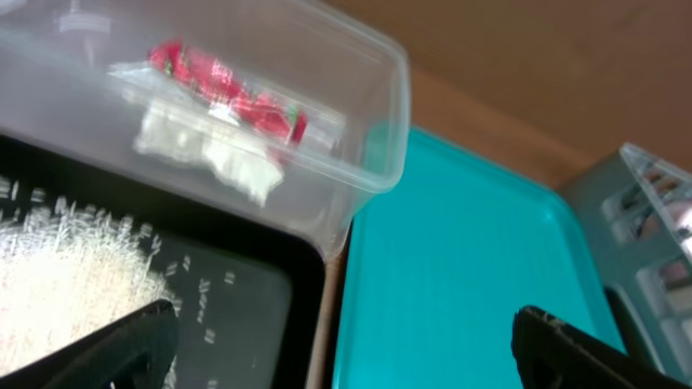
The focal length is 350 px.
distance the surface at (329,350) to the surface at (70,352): 8.0 inches
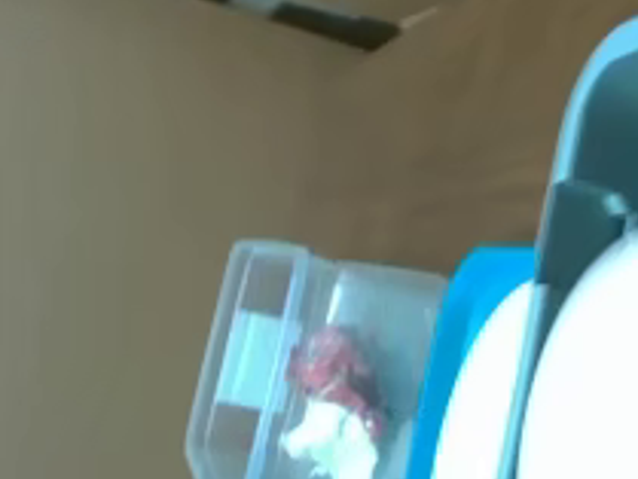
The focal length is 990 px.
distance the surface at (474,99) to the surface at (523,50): 3.0 inches
